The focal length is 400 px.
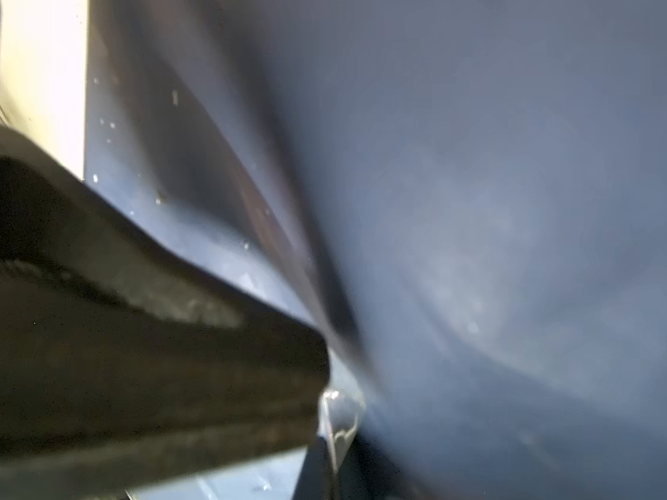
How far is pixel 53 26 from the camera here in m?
0.219

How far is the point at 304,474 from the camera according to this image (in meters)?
0.079

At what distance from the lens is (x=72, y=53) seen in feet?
0.714

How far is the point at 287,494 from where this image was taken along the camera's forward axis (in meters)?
0.076

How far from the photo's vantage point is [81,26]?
201 millimetres

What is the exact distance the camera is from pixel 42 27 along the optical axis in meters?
0.226

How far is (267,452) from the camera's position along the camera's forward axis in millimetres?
67
